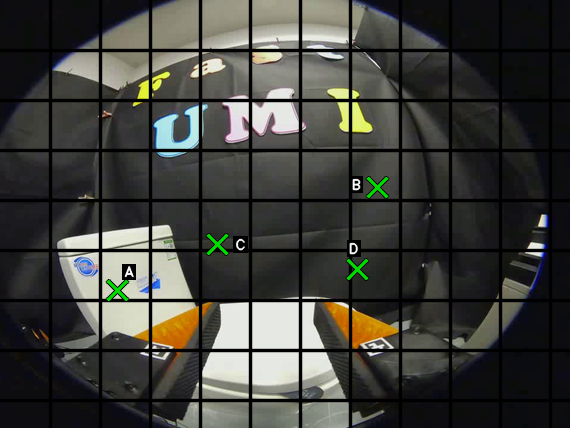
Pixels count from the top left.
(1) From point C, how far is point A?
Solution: Around 551 millimeters.
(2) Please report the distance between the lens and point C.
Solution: Around 806 millimeters.
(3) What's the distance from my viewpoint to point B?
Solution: Around 773 millimeters.
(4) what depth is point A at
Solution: Around 259 millimeters.
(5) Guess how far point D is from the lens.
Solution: Around 776 millimeters.
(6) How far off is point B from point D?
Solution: Around 419 millimeters.
